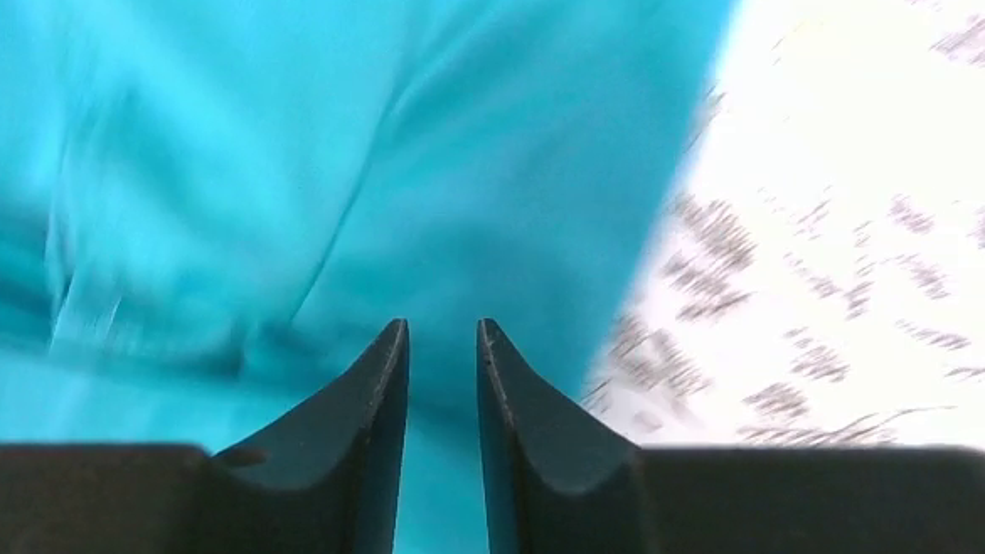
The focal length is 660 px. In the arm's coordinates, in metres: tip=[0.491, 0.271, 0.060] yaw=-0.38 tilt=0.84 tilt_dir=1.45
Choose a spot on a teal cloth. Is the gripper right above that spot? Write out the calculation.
Teal cloth: at (302, 93)
Spot straight below the gripper: (482, 306)
Offset right in the picture: about -0.056 m
Offset up in the picture: about 0.063 m
Picture right, in the arm's axes = (cos(yaw), sin(yaw)) = (cos(-0.38), sin(-0.38)) = (0.929, -0.371)
Picture up, in the arm's axes = (-sin(yaw), cos(yaw)) = (0.371, 0.929)
Move = offset right * picture right + offset up * picture up = -0.056 * (0.929, -0.371) + 0.063 * (0.371, 0.929) = (-0.029, 0.079) m
New position = tip + move = (0.491, 0.271) + (-0.029, 0.079) = (0.462, 0.350) m
Distance to move = sqrt((-0.029)^2 + 0.079^2) = 0.084 m
Lined up (within 0.02 m)? 0.084 >= 0.02, so no
